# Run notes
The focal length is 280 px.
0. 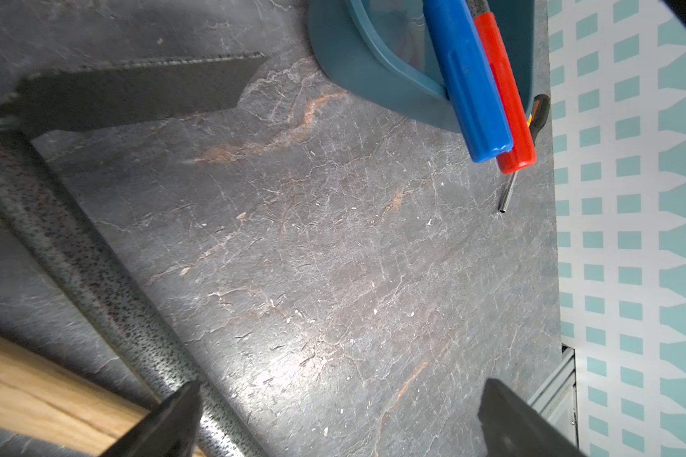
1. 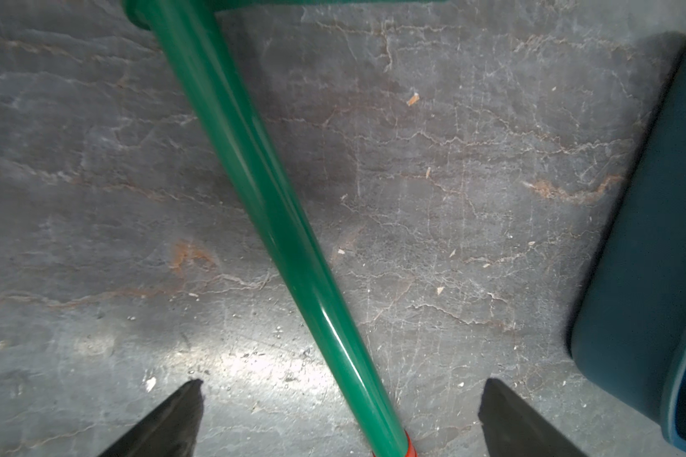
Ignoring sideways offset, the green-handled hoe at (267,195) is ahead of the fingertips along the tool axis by 45 millimetres.
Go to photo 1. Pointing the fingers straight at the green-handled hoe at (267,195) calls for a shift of 29 millimetres left and 54 millimetres up.
